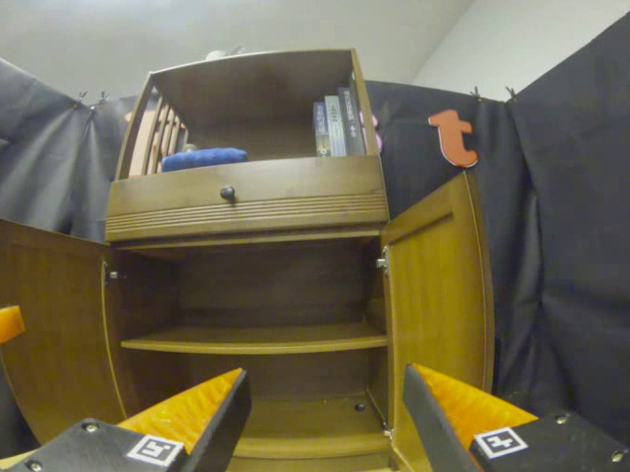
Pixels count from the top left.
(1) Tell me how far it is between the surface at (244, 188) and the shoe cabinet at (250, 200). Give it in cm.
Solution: 2.9 cm
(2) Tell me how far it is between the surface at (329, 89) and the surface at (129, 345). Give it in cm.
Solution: 93.3 cm
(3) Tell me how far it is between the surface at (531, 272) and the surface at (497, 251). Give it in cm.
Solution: 18.0 cm
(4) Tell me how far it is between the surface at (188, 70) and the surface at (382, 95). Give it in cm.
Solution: 74.7 cm
